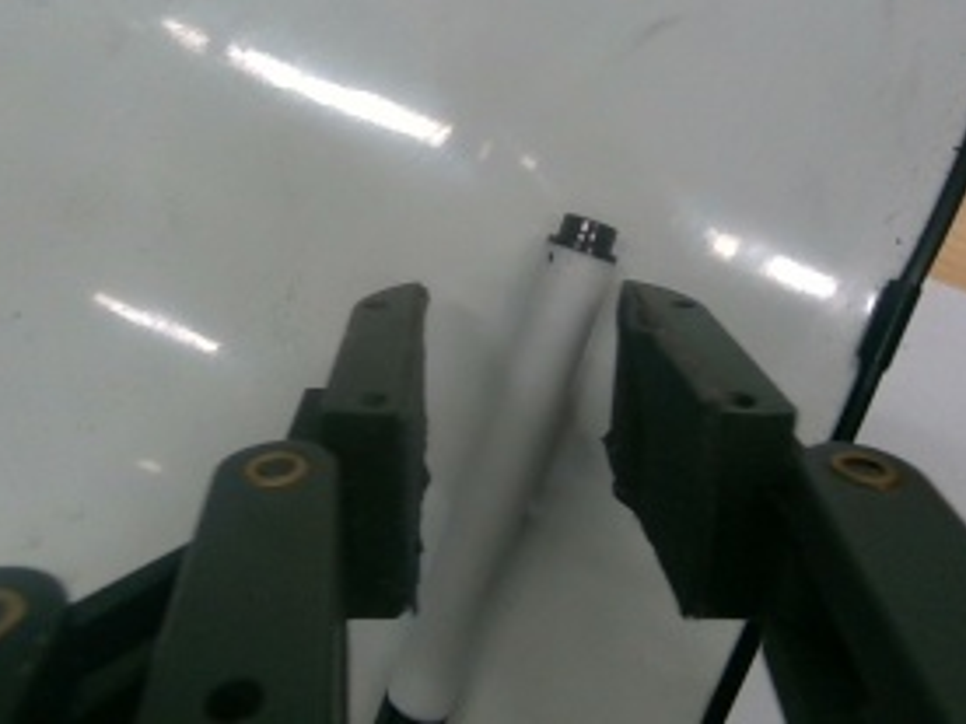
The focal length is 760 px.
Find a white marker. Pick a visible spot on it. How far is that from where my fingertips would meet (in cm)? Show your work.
Where the fingertips would meet: pixel (513, 348), depth ≈ 11.2 cm
White marker: pixel (502, 470), depth ≈ 11.3 cm
Ahead = object depth - fingertip depth = 11.3 - 11.2 = 0.1 cm
Right of the fingertips ≈ -0.2 cm
Down from the fingertips ≈ 1.8 cm
Distance = √(ahead² + right² + down²) = √(0.1² + (-0.2)² + 1.8²) = 1.8 cm
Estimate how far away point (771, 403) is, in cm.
7.1
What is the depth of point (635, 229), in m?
0.112
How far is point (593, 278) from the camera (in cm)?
11.1
